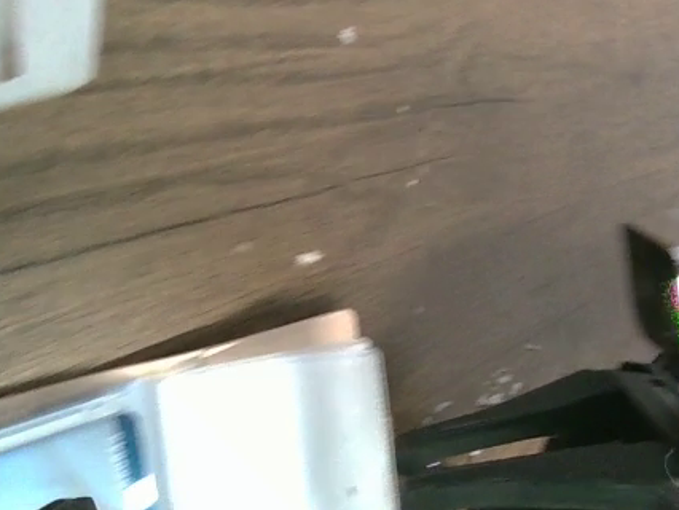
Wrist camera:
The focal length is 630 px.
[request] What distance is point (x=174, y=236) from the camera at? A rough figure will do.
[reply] 0.17 m
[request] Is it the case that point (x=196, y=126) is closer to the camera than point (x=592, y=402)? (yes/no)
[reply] yes
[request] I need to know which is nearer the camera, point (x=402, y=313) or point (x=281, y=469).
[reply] point (x=281, y=469)
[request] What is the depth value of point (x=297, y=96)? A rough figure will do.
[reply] 0.20 m
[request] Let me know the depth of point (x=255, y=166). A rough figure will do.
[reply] 0.19 m
